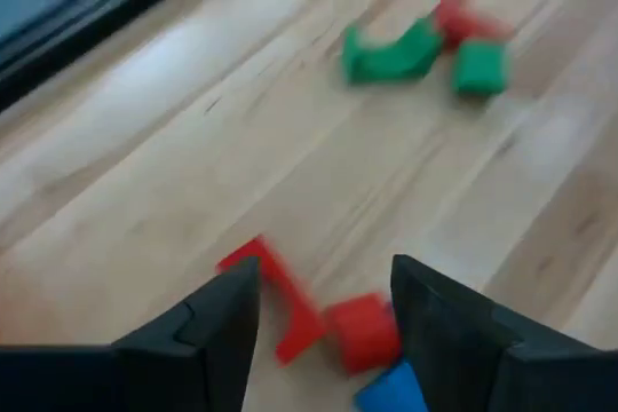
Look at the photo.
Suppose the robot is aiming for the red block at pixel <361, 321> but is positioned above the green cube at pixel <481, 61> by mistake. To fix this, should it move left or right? left
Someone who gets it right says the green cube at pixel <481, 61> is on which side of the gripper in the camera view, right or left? right
